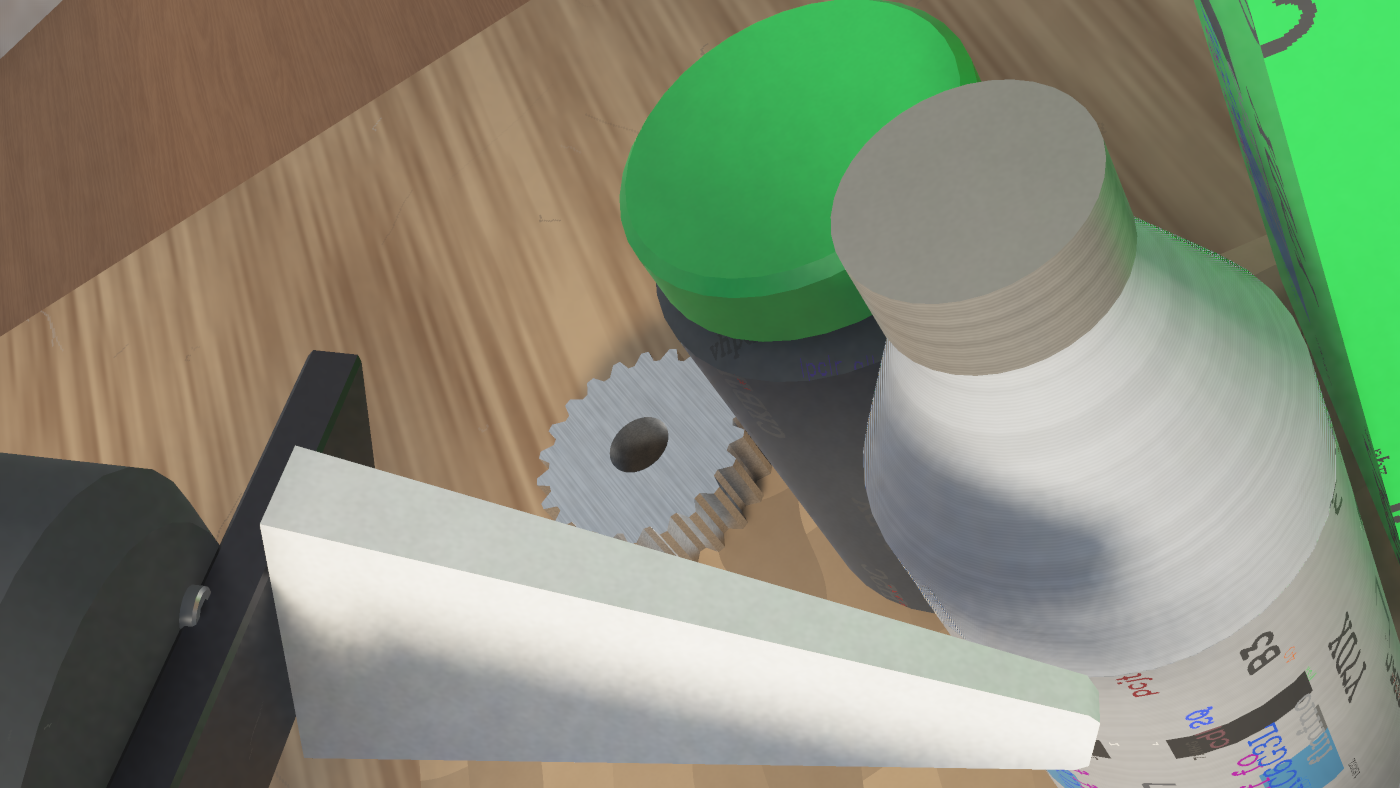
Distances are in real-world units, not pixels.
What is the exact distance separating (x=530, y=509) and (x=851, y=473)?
12.0 centimetres

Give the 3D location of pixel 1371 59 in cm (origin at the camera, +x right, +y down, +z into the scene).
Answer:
(7.4, -3.7, 19.9)

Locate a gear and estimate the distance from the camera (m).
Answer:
(632, 439), 0.378 m

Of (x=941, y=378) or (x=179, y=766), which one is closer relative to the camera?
(x=179, y=766)

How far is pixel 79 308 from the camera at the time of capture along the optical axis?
0.511 metres

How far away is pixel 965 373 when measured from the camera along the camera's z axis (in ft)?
0.629

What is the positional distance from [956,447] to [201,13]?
7.519 feet

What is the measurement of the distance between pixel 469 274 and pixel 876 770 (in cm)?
18.1

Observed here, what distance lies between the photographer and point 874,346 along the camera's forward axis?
266 mm

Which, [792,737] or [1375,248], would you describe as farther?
[1375,248]

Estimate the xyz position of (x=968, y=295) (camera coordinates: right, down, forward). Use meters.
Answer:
(0.027, -0.010, 0.181)

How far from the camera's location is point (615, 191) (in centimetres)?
44.1

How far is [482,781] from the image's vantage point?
0.357 metres

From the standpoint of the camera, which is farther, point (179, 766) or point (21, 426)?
point (21, 426)

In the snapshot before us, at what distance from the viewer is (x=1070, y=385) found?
0.193m

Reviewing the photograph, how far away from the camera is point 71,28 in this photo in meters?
2.463

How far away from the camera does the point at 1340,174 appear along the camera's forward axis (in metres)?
0.213

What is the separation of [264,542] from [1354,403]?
0.540 ft
